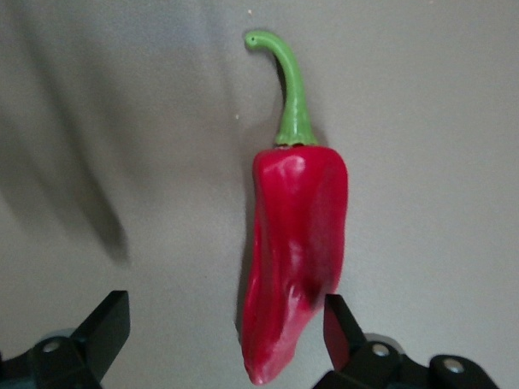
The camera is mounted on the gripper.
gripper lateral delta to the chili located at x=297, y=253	1.2 in to the right
